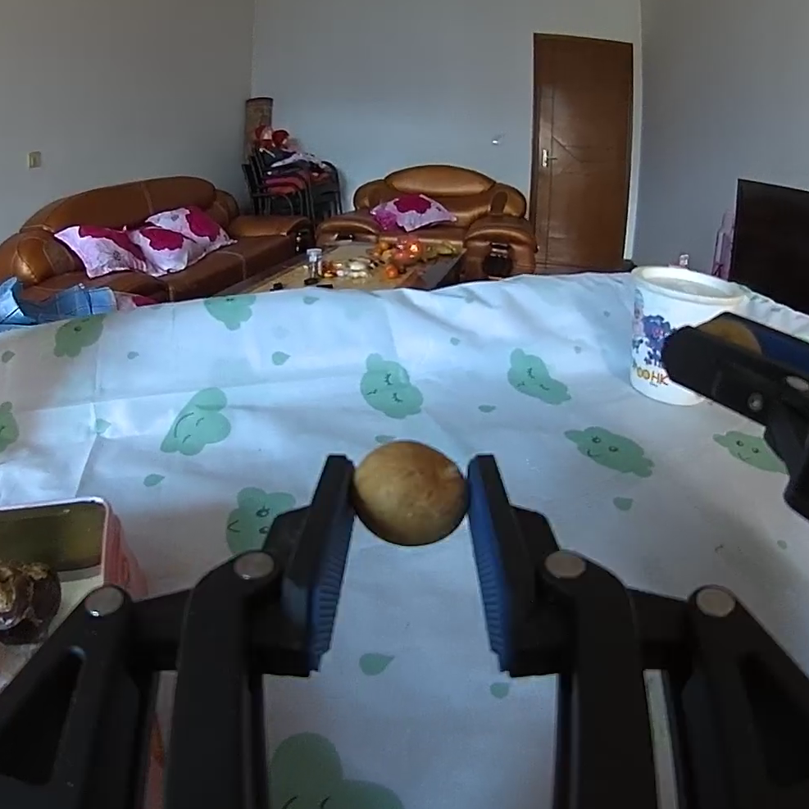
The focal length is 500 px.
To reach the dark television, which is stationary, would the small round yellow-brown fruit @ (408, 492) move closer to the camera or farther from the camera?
Farther.
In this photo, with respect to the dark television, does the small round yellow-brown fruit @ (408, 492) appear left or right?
Left.
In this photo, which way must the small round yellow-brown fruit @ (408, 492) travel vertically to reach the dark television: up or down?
Up.
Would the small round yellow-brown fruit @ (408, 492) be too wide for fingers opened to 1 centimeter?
Yes.
